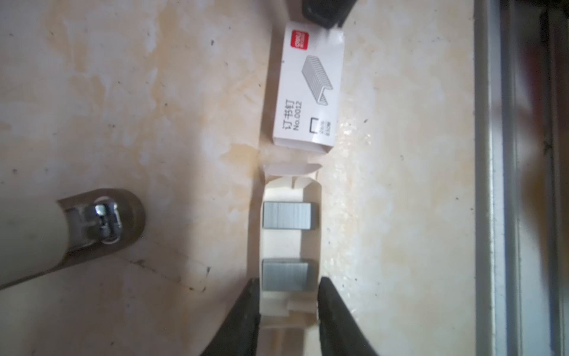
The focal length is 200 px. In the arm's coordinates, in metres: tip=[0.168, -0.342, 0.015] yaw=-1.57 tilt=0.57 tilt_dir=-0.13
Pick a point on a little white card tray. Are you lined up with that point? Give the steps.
Little white card tray: pixel (311, 246)
Going straight down, the gripper lands at: (287, 291)
Gap right in the image ≈ 0.012 m
Gap up in the image ≈ 0.020 m
Image right, in the arm's axes = (cos(yaw), sin(yaw)) = (cos(-1.57), sin(-1.57)) = (0.001, -1.000)
Image up, in the arm's axes = (-sin(yaw), cos(yaw)) = (1.000, 0.001)
Move = gap right · image right + gap up · image up = 0.012 · (0.001, -1.000) + 0.020 · (1.000, 0.001) = (0.020, -0.012) m
Goal = tip + move = (0.168, -0.342) + (0.020, -0.012) = (0.188, -0.354) m
Length of the move = √(0.020² + (-0.012)²) = 0.023 m
Lined up (within 0.02 m)? 0.023 ≥ 0.02, so no
